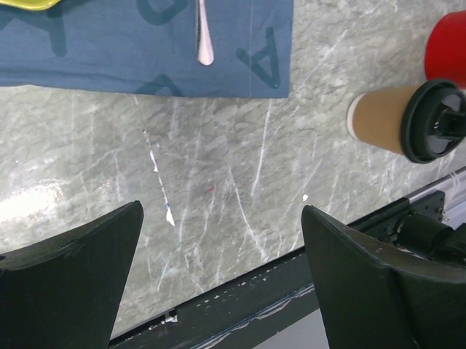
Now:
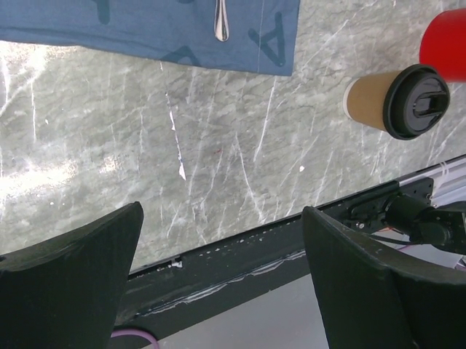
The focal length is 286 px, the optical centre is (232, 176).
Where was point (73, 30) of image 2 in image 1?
[21, 67]
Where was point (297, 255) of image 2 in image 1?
[305, 291]
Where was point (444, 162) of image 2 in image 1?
[454, 172]
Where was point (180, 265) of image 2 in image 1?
[175, 319]
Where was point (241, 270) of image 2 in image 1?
[245, 316]
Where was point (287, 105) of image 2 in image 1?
[285, 130]
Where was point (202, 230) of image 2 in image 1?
[197, 278]
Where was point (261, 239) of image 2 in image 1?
[264, 279]
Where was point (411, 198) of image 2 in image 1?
[423, 216]
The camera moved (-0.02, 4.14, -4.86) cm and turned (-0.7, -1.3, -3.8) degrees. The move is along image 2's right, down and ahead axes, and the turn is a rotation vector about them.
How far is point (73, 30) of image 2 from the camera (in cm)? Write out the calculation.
In image 1: (21, 67)
Lens distortion: small
With the camera's turn undone = (21, 67) rotated by (0.7, 1.3, 3.8) degrees = (37, 51)
Parallax in x = 37 - 73 = -36 px
Pixels from centre = 37 - 232 = -195 px
Depth = (focal length * move right - pixels from centre * move ahead) / parallax = (286 * (-0.02) - (-195) * (-4.86)) / (-36) = (-5.72 - 947.7) / (-36) = -953.42 / (-36) = 26.5 cm
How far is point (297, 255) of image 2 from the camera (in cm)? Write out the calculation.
In image 1: (305, 291)
Lens distortion: small
With the camera's turn undone = (305, 291) rotated by (0.7, 1.3, 3.8) degrees = (304, 292)
Parallax in y = 292 - 255 = 37 px
Pixels from centre = 292 - 176 = 116 px
Depth = (focal length * move down - pixels from centre * move ahead) / parallax = (286 * 4.14 - 116 * (-4.86)) / 37 = (1184.04 - (-563.76)) / 37 = 1747.8 / 37 = 47.2 cm
